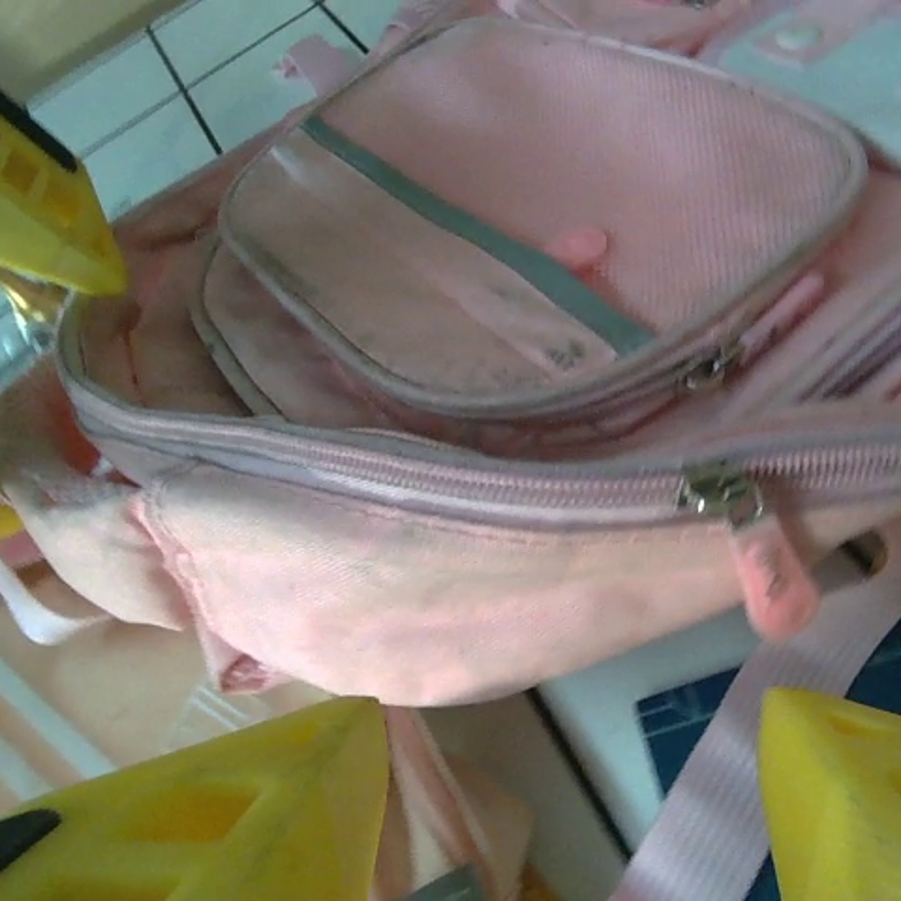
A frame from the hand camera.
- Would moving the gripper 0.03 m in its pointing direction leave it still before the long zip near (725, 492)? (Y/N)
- Y
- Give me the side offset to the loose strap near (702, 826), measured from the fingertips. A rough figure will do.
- right by 3 cm
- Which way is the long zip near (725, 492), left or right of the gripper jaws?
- right
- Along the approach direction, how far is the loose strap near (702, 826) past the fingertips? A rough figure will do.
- 5 cm
